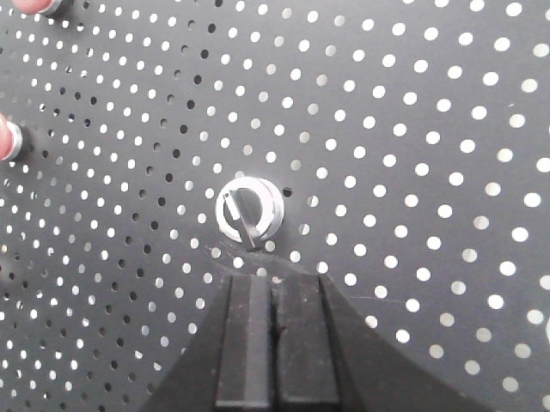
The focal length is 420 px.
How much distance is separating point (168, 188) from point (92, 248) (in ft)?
0.25

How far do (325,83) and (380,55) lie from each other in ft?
0.11

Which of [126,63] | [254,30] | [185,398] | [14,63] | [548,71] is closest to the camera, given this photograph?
[185,398]

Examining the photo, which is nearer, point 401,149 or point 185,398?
point 185,398

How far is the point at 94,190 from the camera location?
0.31m

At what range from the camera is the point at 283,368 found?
7.8cm

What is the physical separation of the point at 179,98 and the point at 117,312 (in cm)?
15.4

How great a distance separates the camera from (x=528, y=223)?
0.660ft

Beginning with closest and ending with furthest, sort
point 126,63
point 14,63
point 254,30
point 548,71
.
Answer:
point 548,71 < point 254,30 < point 126,63 < point 14,63

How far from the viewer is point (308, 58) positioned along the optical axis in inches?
9.88

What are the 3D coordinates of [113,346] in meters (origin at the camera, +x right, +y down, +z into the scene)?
(-0.111, 0.107, 0.299)

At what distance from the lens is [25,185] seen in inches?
13.34

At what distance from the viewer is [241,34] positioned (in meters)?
0.27

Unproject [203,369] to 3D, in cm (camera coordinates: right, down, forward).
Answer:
(-1.2, 3.0, 7.3)

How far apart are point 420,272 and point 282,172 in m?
0.09

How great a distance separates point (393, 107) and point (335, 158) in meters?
0.04

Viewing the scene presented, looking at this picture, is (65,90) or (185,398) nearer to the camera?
(185,398)

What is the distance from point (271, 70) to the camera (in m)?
0.26

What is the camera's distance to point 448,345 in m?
0.21

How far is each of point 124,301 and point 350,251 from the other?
164 millimetres

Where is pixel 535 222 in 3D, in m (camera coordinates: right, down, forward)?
(0.122, 0.014, 0.200)

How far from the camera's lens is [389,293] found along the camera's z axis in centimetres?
22.4

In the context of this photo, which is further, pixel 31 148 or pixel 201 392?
pixel 31 148
